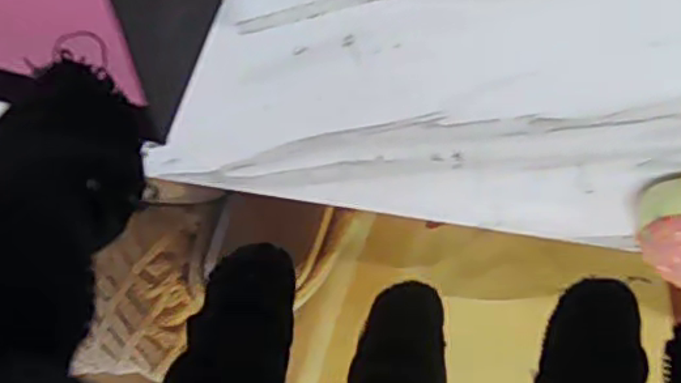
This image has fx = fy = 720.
### Tell me the distance from the camera to the spot at column 403, row 124.
0.382 m or so.

### Checking: how far is the spot at column 503, row 337 from my camera right now?
It's about 0.537 m away.

### What's the camera's distance to the spot at column 473, row 238?
Depth: 0.581 m.

### Estimate the true distance between the spot at column 403, row 124 and the spot at column 175, row 277.
Somewhere around 0.331 m.

